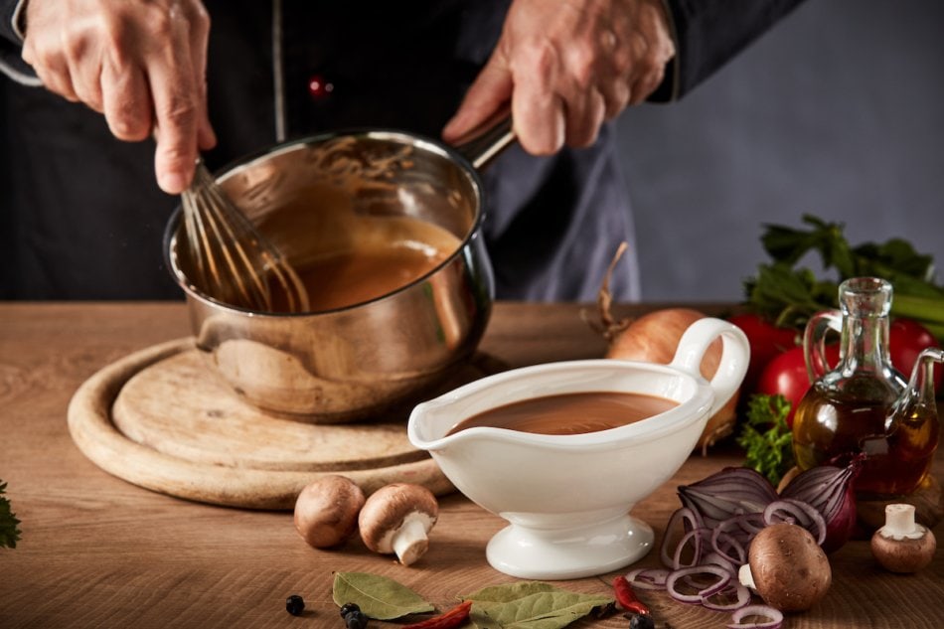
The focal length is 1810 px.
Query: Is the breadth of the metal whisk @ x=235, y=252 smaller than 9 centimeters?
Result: yes
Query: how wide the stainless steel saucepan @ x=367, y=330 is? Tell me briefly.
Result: Maybe 20.9 centimeters.
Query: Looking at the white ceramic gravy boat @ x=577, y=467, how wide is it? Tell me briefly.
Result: Probably around 17.0 centimeters.
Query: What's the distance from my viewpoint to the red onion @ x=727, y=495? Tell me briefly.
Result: Around 104.8 centimeters.
